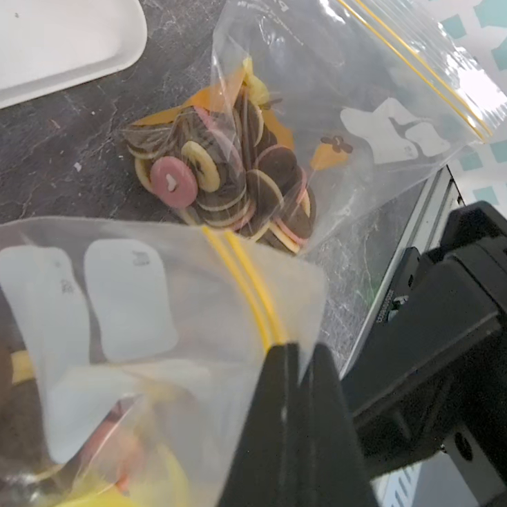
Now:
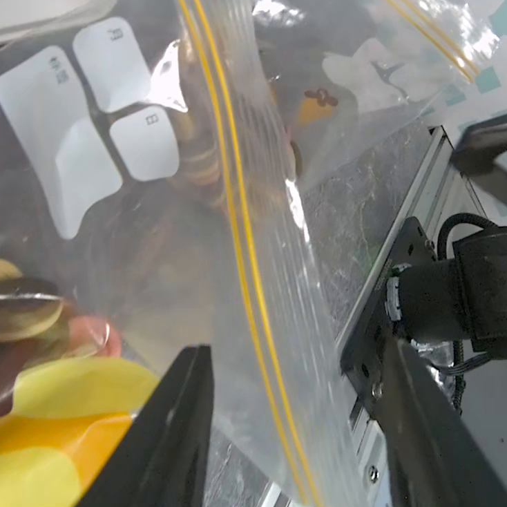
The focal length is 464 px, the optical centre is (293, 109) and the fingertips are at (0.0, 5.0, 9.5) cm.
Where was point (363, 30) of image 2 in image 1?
[384, 91]
